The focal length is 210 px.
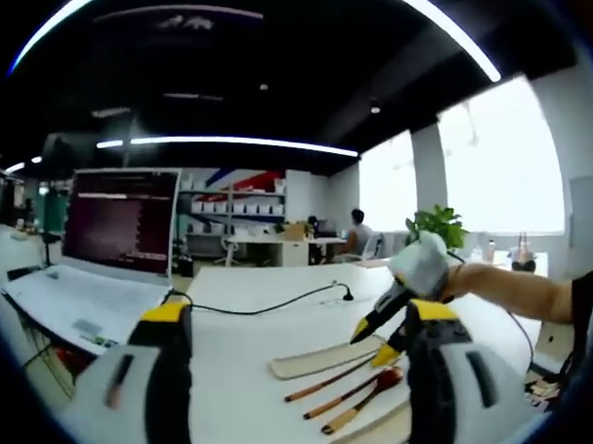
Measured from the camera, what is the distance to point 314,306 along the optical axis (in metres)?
0.586

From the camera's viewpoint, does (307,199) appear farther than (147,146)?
Yes

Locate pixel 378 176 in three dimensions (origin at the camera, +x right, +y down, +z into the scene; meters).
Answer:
(1.653, -0.918, 3.807)

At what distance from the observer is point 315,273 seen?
1028 millimetres

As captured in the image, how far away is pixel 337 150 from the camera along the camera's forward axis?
4.150m

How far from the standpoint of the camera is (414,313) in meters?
0.088

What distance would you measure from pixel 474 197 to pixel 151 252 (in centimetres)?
296.0

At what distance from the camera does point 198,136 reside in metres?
3.330

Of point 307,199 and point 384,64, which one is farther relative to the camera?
point 307,199

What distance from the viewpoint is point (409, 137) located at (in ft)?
9.308

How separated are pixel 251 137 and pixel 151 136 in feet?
7.120

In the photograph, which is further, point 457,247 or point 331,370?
point 457,247

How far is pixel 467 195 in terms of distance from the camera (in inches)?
76.21

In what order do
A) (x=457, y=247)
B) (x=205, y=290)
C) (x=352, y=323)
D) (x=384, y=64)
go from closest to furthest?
(x=352, y=323)
(x=205, y=290)
(x=457, y=247)
(x=384, y=64)

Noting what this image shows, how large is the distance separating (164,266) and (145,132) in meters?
4.216

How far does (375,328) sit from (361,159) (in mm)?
4537

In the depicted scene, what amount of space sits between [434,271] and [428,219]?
0.923m

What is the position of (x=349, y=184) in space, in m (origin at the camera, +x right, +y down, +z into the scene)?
(1.295, -0.908, 4.841)

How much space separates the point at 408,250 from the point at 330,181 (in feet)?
18.452

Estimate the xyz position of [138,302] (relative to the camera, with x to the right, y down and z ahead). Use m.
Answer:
(-0.250, 0.131, 0.231)

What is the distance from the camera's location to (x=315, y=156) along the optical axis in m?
5.231

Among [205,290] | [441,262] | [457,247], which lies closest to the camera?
[441,262]

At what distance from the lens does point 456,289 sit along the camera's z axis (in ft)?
0.674
